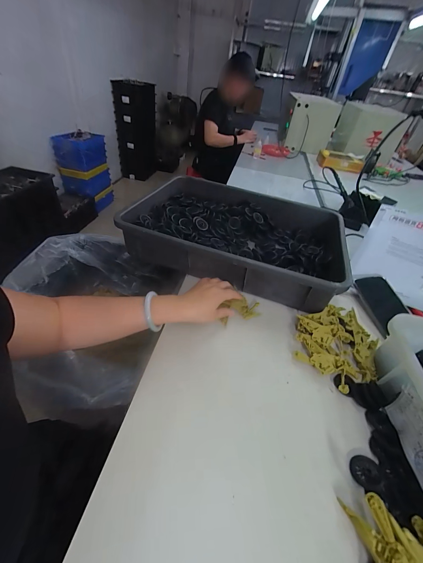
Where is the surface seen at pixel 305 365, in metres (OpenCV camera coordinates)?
(0.161, 0.144, 0.405)

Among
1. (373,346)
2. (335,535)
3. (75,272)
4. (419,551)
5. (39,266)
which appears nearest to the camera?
(419,551)

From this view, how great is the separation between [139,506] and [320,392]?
0.295m

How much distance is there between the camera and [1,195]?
1278mm

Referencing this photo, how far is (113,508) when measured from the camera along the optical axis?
28.5 centimetres

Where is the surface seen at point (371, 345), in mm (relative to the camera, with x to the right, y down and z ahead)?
(298, 119, 441)

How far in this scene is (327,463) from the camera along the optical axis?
1.038ft

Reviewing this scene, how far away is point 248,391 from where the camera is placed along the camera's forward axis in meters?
0.383

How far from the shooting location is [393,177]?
123.4cm

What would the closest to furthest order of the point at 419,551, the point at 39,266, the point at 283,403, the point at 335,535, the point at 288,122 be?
the point at 419,551, the point at 335,535, the point at 283,403, the point at 39,266, the point at 288,122

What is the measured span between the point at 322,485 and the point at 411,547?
8.7 cm

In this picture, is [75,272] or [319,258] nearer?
[319,258]

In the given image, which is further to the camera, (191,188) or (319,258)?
(191,188)

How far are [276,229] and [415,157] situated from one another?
163.7cm

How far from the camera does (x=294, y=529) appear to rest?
270mm

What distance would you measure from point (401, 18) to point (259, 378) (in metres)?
2.440

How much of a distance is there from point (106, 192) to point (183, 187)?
5.976ft

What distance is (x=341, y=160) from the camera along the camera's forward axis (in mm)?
1322

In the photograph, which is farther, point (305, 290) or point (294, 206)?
point (294, 206)

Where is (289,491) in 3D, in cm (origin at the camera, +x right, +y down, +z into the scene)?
(9.8, 26.4, 29.7)

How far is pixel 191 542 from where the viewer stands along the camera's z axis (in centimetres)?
26.8

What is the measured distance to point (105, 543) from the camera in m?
0.260

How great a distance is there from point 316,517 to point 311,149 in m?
1.793
